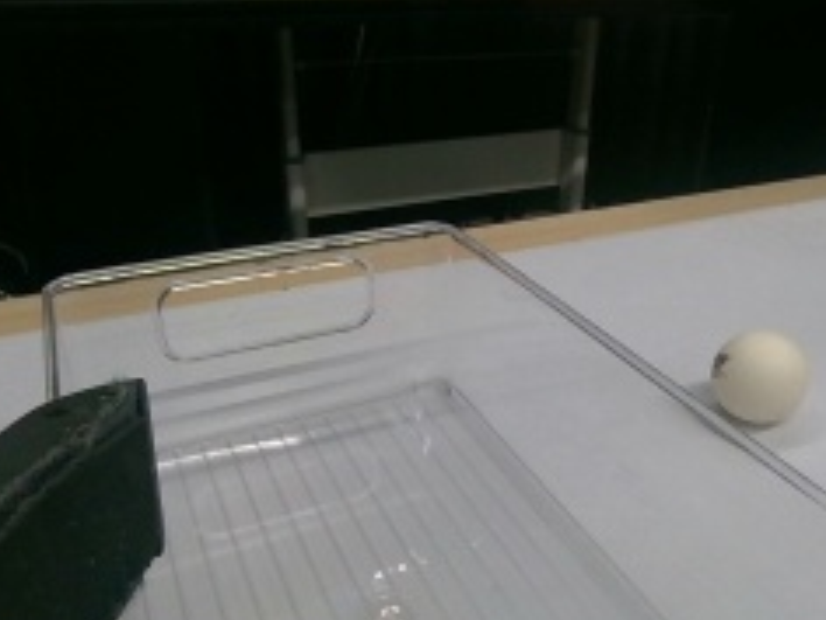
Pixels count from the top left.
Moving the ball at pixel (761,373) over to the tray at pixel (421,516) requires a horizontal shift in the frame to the left.
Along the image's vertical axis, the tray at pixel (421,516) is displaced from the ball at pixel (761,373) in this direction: down.
